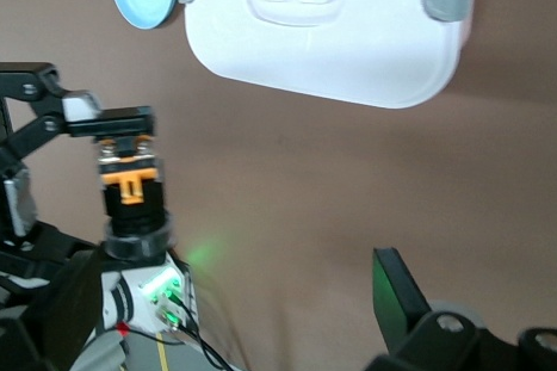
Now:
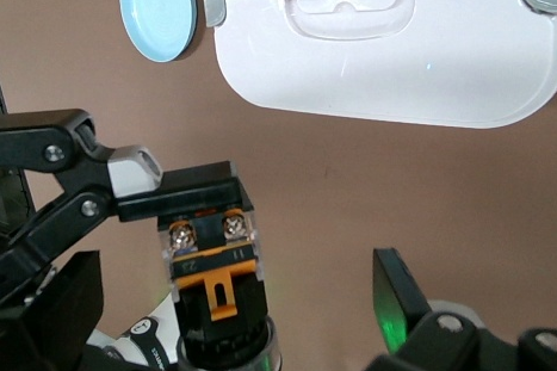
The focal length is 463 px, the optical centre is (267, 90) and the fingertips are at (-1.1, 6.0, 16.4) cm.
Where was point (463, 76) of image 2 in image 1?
[376, 65]
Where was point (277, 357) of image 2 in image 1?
[170, 237]
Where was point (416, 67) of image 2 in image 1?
[343, 54]
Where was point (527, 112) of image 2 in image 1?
[422, 98]
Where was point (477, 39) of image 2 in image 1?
[389, 36]
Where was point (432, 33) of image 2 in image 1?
[356, 27]
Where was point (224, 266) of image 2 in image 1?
[134, 170]
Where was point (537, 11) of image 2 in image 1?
[432, 17]
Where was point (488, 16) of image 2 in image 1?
[397, 17]
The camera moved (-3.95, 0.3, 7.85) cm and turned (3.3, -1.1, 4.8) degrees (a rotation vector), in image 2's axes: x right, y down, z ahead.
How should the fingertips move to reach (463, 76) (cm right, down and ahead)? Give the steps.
Match in image 1: (376, 65)
Lens distortion: small
Without the rotation = (376, 65) rotated by (-3.3, 1.1, -4.8) degrees = (384, 82)
Disparity in x = 384 − 463 = -79 px
Pixels from centre = 384 − 267 = 117 px
Depth = (focal length × move right − pixels from centre × move ahead) ÷ disparity = (463 × (-3.95) − 117 × 7.85) ÷ (-79) = (-1828.85 − 918.45) ÷ (-79) = -2747.3 ÷ (-79) = 34.8 cm
Right of the camera = (x − centre x) × depth ÷ focal length = (463 − 267) × 34.8 ÷ 463 = 14.7 cm
Down from the camera = (y − centre y) × depth ÷ focal length = (76 − 90) × 34.8 ÷ 463 = -1.1 cm
From the fingertips = (right, down, depth) − fingertips = (14.7, -1.1, 34.8) − (-1.1, 6.0, 16.4) = (15.8, -7.1, 18.4) cm
Between the fingers? no
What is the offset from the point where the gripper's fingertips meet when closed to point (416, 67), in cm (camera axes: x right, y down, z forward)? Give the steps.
Match in image 1: (343, 54)
Lens distortion: small
Without the rotation = (343, 54) rotated by (-3.3, 1.1, -4.8) degrees = (350, 74)
Disparity in x = 350 − 416 = -66 px
Pixels from centre = 350 − 267 = 83 px
Depth = (focal length × move right − pixels from centre × move ahead) ÷ disparity = (463 × (-3.95) − 83 × 7.85) ÷ (-66) = (-1828.85 − 651.55) ÷ (-66) = -2480.4 ÷ (-66) = 37.6 cm
Right of the camera = (x − centre x) × depth ÷ focal length = (416 − 267) × 37.6 ÷ 463 = 12.1 cm
Down from the camera = (y − centre y) × depth ÷ focal length = (67 − 90) × 37.6 ÷ 463 = -1.9 cm
From the fingertips = (right, down, depth) − fingertips = (12.1, -1.9, 37.6) − (-1.1, 6.0, 16.4) = (13.2, -7.9, 21.2) cm
Between the fingers? no
